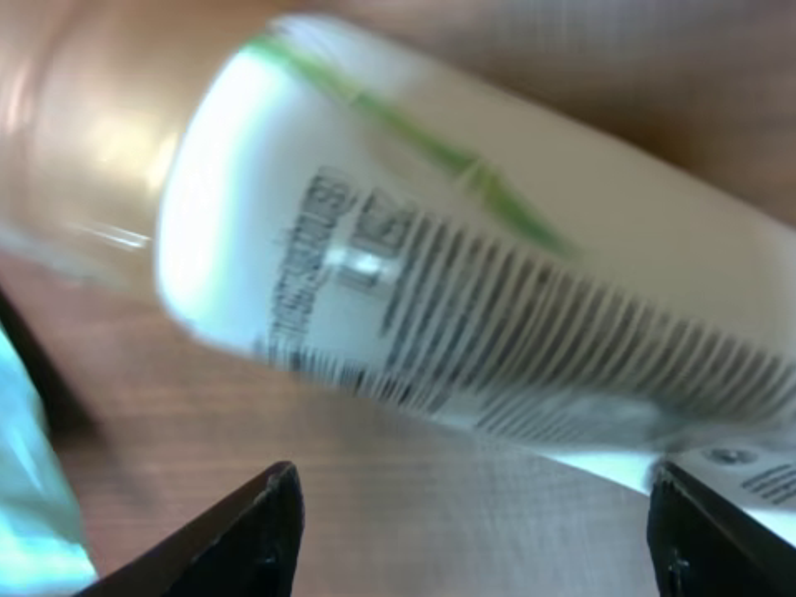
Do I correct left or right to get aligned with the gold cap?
left
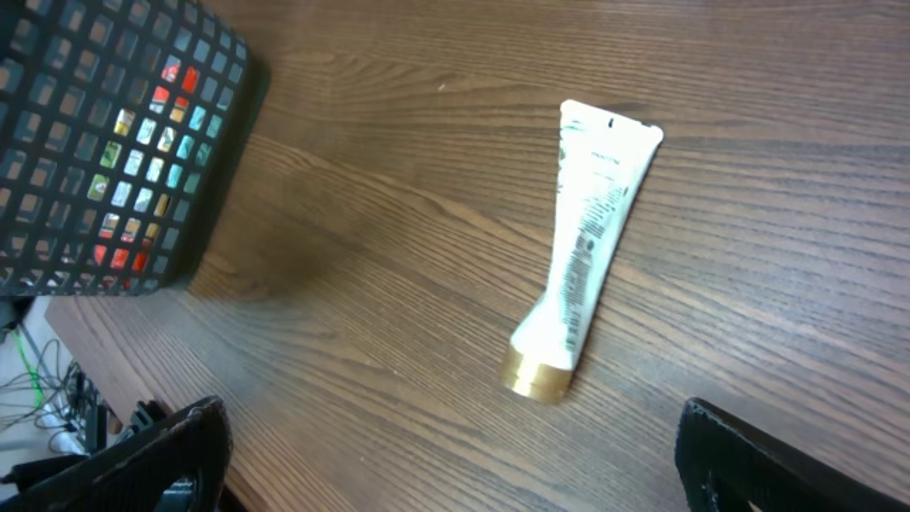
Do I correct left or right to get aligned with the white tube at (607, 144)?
right
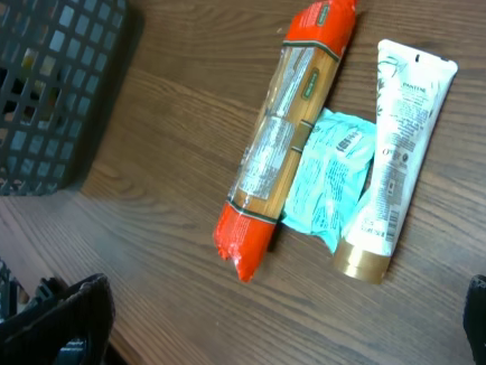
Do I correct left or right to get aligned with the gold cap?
right
